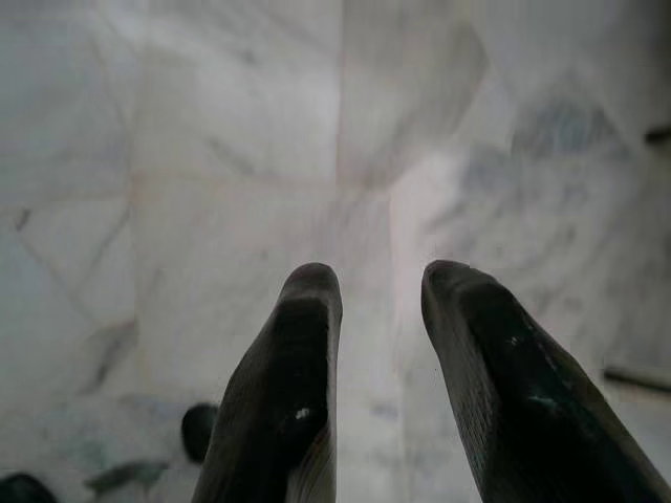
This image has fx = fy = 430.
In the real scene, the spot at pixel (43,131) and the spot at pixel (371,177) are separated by 54 cm, point to point.
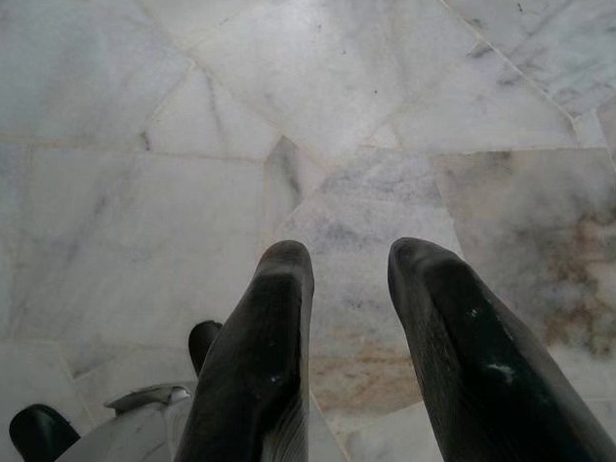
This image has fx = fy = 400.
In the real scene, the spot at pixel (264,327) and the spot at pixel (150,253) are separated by 64 cm, point to point.
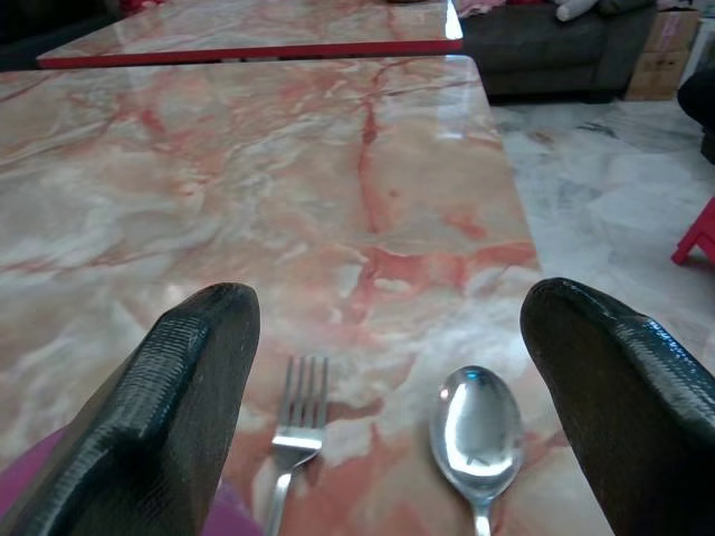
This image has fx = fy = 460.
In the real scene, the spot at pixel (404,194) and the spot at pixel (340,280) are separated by 12 cm, point to point.
